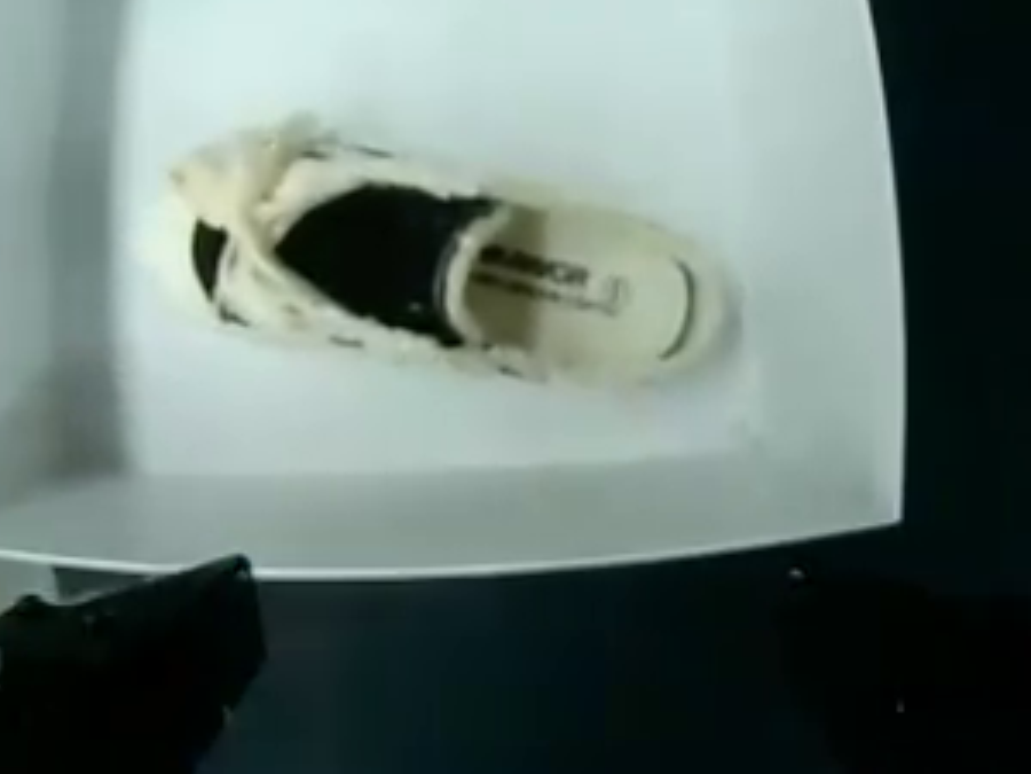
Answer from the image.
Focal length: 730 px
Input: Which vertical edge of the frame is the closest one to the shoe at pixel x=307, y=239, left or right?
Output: left
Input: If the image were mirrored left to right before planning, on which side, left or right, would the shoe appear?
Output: right
